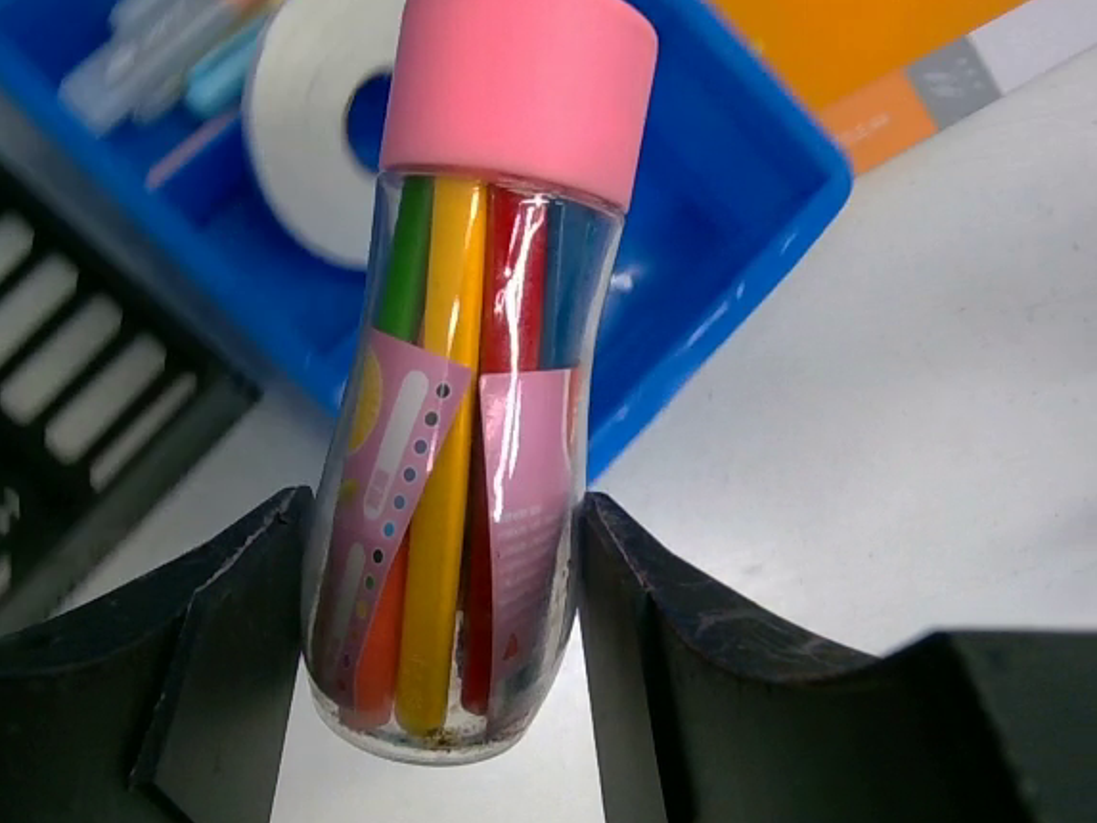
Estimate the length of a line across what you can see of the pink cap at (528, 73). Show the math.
Actual size ≈ 4.2 cm
Edge pixels: (398, 50), (650, 96)
Size in pixels = √((650 - 398)² + (96 - 50)²) = 256 px
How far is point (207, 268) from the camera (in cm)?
23.4
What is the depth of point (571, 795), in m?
0.33
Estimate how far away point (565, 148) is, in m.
0.11
